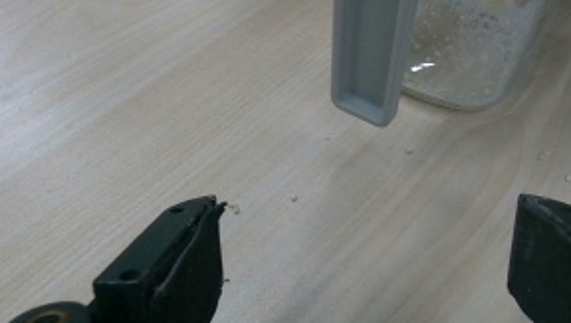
Query: Depth check: which is nearer the camera, the surface at (568, 290) or the surface at (488, 211)?
Result: the surface at (568, 290)
Query: camera to the surface at (482, 86) distance pls
Answer in mm.
Result: 170 millimetres
Query: Tell me how far into the scene the surface at (312, 104) sits, measured from the camera. Answer in mm.
Result: 178 millimetres
Query: i need the depth for the surface at (512, 197)
Answer in mm.
Result: 142 millimetres
Query: What's the depth of the surface at (425, 314) in this frame? Answer in mm.
Result: 122 millimetres
Query: Under 65 millimetres from the camera, the surface at (472, 294)? Return a boolean.
Result: false
